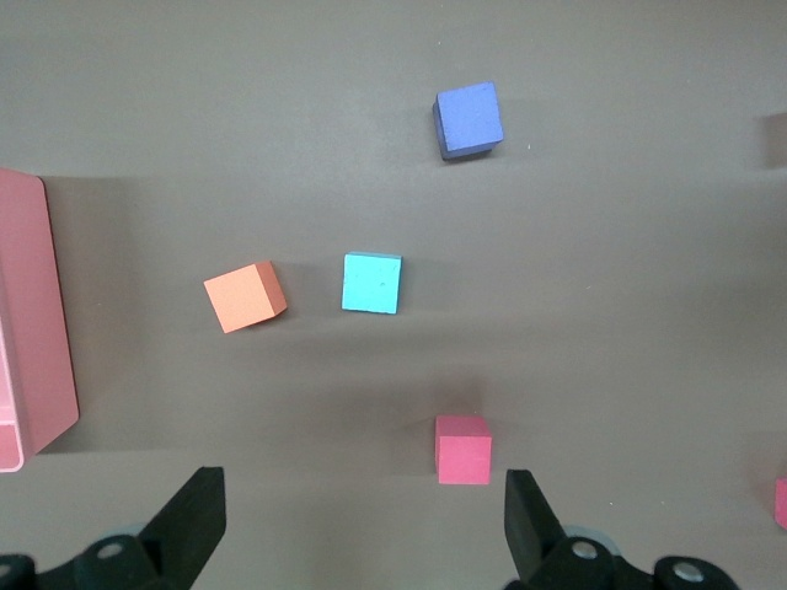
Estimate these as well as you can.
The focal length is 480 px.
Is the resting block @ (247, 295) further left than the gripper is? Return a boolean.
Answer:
true
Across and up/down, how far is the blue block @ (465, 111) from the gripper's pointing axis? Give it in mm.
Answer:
78 mm right and 224 mm up
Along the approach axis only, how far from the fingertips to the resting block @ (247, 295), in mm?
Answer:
346 mm
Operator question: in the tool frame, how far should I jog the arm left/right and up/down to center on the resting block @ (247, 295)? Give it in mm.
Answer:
149 mm left and 37 mm up
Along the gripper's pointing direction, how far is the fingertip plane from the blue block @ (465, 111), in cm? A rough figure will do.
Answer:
33 cm
